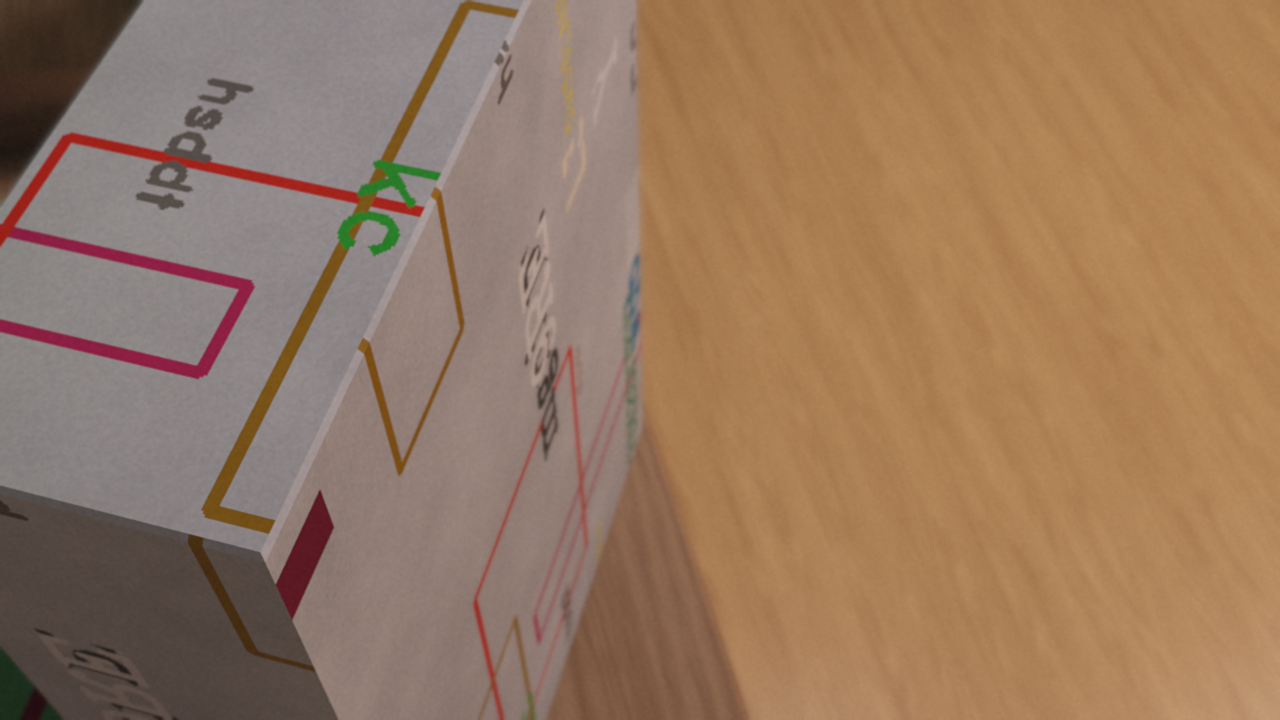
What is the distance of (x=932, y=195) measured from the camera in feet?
4.226

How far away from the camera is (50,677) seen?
23.9 cm

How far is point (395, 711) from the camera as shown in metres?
0.244

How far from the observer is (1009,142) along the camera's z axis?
1.323 metres

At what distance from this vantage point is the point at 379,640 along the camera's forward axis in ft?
0.744

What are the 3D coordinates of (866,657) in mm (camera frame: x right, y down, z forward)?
(159, 209, 1042)

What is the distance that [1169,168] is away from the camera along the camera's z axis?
130.3cm

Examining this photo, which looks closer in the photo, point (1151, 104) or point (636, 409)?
point (636, 409)

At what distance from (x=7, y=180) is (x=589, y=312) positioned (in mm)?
267

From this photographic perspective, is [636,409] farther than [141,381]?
Yes

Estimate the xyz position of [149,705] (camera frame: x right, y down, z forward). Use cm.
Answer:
(-7.8, 5.5, 23.6)

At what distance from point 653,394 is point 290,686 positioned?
3.164ft

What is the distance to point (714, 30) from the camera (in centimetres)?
141.0

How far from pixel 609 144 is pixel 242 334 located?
0.428 feet

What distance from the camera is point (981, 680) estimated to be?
1032 millimetres

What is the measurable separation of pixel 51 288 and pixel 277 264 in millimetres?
30

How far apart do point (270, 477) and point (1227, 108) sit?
1.321 meters

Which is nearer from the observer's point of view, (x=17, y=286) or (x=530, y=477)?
(x=17, y=286)

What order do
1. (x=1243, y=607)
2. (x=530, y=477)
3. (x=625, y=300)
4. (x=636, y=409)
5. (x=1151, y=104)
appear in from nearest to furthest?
1. (x=530, y=477)
2. (x=625, y=300)
3. (x=636, y=409)
4. (x=1243, y=607)
5. (x=1151, y=104)

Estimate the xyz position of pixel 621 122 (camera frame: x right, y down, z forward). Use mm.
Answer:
(-4, -50, 315)

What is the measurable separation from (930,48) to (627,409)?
1072mm

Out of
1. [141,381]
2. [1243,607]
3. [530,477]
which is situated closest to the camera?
[141,381]

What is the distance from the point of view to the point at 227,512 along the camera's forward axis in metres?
0.178
